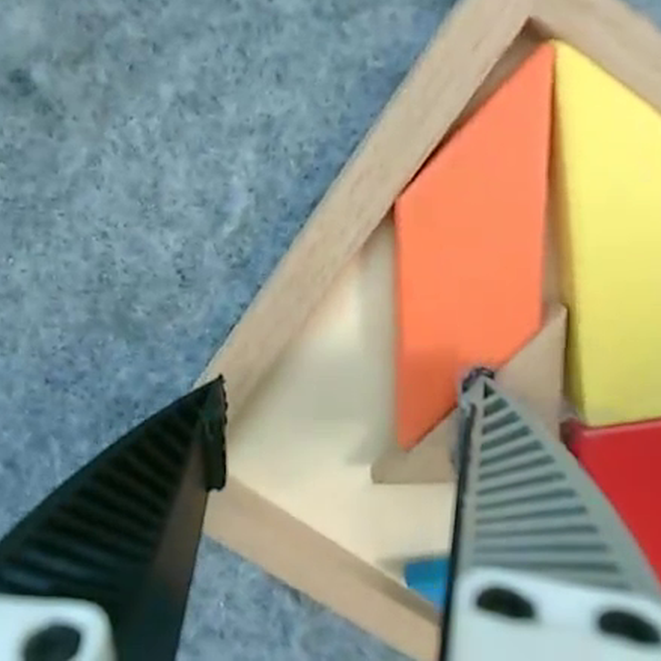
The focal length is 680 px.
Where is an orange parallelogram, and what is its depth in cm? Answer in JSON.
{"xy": [470, 216], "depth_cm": 11.7}
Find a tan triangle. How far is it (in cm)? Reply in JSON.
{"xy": [530, 375], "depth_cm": 12.4}
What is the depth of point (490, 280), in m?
0.120
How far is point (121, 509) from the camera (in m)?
0.095
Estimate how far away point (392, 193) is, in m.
0.119
